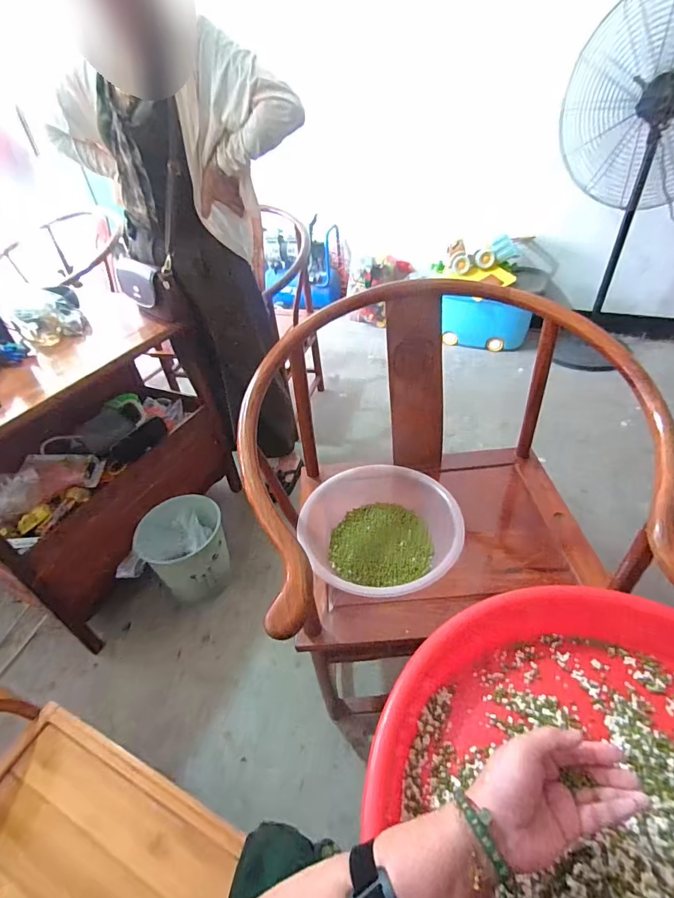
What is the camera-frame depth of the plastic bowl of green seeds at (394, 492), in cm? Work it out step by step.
Edge pixels: (296, 531), (465, 531)
Actual size across the view ≈ 33.0 cm
Size in pixels = 465 - 296 = 169 px
Focal length ≈ 420 px
Distance = focal length × actual size / size in pixels = 420 × 33.0 / 169 = 82.0 cm
